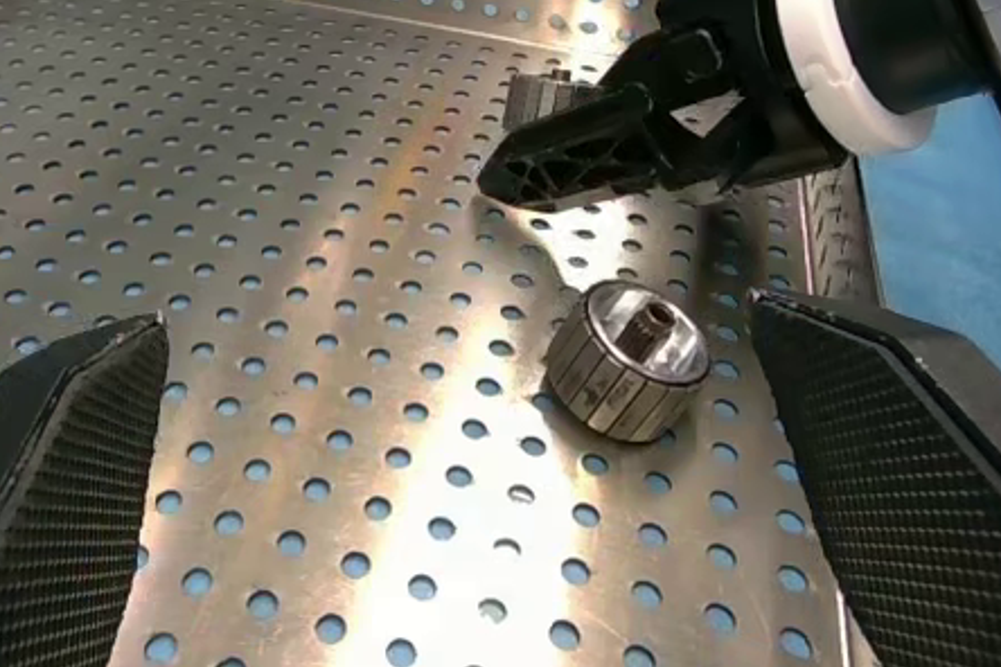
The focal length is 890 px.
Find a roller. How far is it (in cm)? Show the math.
Pixel: (623, 357)
Edge pixels: (562, 322), (687, 402)
Size in the image = sqrt((687 - 562)^2 + (402 - 322)^2) = 148 px
Real size ≈ 3.5 cm
Distance = focal length * real size / size in the image = 890 * 3.5 / 148 = 21.0 cm
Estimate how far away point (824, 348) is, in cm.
9.0
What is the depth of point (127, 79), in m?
0.341
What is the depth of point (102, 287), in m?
0.247
